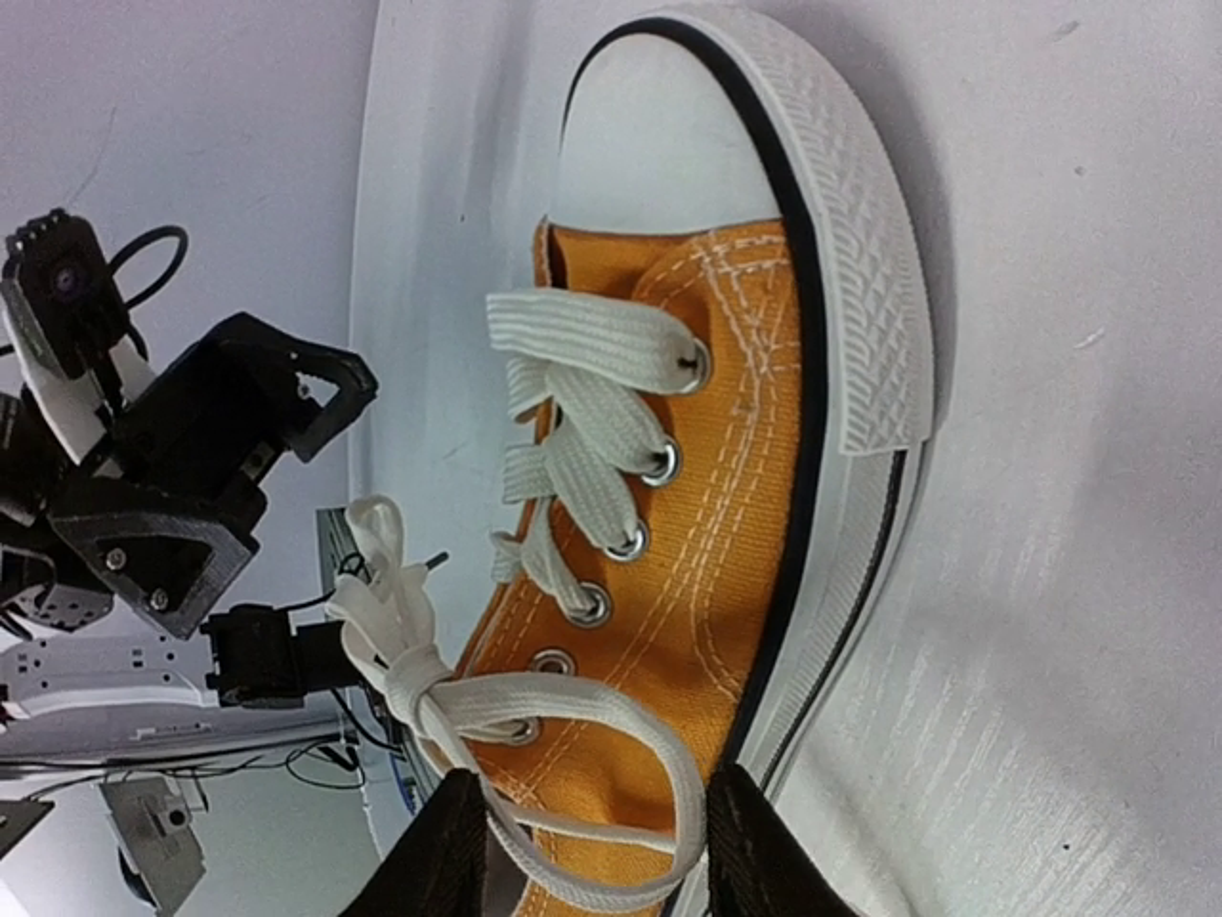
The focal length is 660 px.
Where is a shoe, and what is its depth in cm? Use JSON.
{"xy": [718, 352], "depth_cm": 10.1}
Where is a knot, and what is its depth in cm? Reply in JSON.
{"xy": [417, 669], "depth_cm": 12.5}
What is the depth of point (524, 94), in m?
0.240
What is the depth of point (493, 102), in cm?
26.8
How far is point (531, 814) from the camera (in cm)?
12.3
